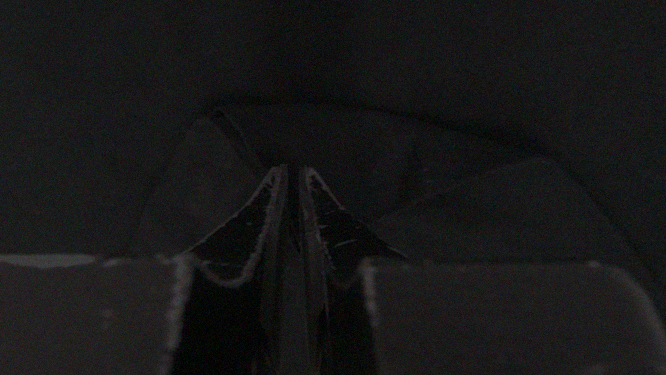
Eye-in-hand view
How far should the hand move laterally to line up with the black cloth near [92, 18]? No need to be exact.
0.08 m left.
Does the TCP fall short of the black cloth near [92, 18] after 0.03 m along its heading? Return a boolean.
True
